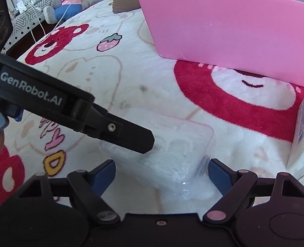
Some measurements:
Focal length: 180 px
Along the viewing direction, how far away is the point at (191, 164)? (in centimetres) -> Depth: 11.4 cm.
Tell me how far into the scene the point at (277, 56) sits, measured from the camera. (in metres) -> Around 0.168 m.
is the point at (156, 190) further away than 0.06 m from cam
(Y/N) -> Y
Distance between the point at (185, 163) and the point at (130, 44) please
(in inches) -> It's about 12.1 in.
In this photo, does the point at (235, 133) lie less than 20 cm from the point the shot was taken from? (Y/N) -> Y
